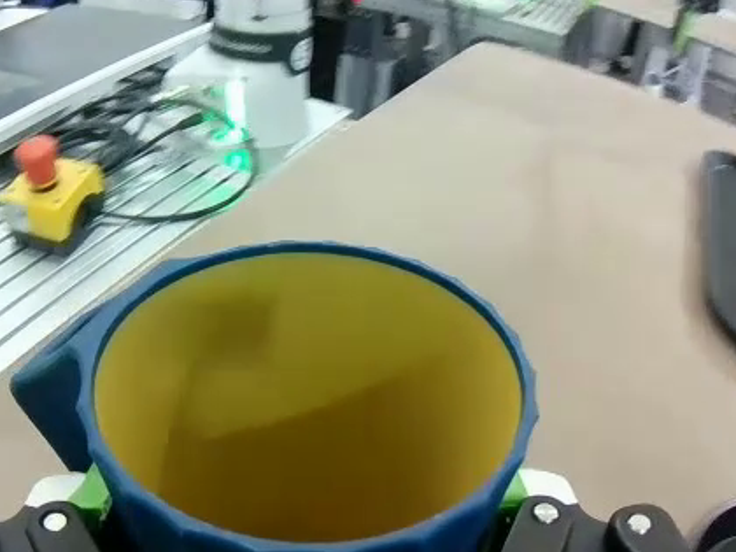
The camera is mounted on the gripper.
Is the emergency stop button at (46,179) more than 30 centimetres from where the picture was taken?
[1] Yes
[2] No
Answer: [1]
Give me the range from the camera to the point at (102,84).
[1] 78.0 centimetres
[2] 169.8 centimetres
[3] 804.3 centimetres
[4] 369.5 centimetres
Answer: [1]
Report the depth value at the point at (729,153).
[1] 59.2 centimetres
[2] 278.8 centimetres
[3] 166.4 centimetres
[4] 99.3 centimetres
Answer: [1]
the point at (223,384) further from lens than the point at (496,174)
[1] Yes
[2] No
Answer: [2]
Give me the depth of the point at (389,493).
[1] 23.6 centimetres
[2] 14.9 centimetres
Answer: [2]
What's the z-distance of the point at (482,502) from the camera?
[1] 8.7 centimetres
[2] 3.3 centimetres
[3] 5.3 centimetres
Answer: [1]
